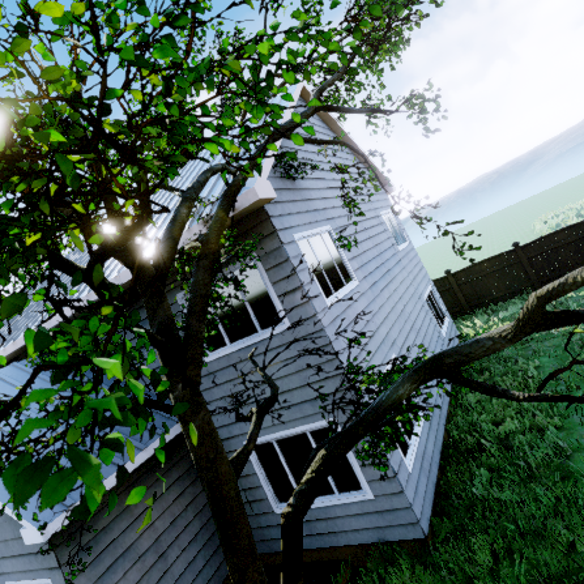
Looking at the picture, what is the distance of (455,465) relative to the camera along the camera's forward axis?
8463 mm

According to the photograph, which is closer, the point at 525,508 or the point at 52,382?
the point at 52,382

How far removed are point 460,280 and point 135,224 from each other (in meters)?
17.9

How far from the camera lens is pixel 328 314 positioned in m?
7.18

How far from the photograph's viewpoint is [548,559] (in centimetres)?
570

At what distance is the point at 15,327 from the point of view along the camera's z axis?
429 inches

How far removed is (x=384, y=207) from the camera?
47.4 ft

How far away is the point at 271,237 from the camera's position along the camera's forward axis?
683 centimetres

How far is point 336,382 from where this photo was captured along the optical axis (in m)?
6.96

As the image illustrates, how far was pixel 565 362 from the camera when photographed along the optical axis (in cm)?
1076

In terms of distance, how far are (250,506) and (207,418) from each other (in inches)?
244

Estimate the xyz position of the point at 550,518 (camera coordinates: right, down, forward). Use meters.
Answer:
(3.61, 3.13, 6.57)

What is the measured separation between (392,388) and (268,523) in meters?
6.83

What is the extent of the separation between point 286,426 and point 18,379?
571 centimetres

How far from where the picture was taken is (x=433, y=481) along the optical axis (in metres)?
8.08

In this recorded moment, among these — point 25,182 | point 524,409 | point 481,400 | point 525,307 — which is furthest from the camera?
point 481,400

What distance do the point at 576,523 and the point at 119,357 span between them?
7.22 metres

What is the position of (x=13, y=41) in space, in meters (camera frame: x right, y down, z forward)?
(-0.80, -0.72, 1.08)

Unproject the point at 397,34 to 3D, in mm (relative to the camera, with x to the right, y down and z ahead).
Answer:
(1210, -2987, 4673)

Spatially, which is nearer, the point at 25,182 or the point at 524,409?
the point at 25,182

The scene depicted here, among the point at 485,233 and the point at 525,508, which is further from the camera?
the point at 485,233

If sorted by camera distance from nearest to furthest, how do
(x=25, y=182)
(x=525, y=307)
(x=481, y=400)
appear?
1. (x=25, y=182)
2. (x=525, y=307)
3. (x=481, y=400)

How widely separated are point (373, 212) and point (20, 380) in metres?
10.1
